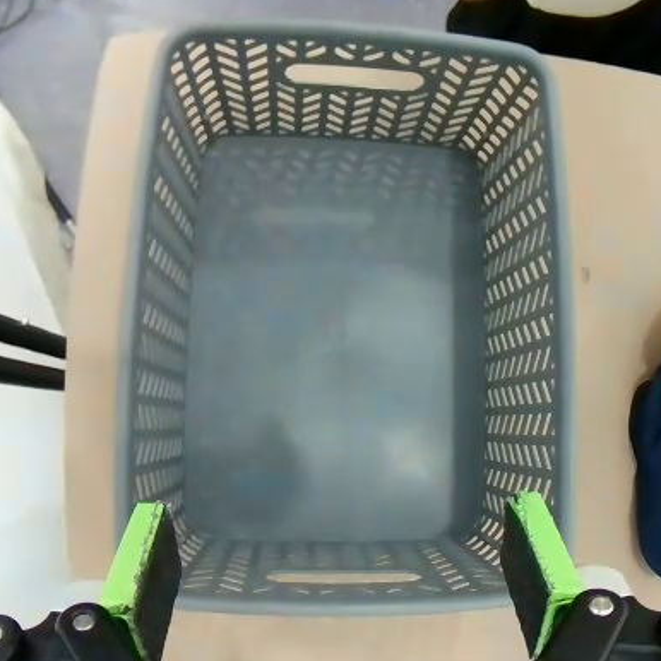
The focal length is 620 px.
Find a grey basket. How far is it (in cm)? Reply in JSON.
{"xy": [348, 369], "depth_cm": 41.5}
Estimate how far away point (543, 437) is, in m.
0.33
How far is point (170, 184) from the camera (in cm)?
34.0
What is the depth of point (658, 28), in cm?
59.7
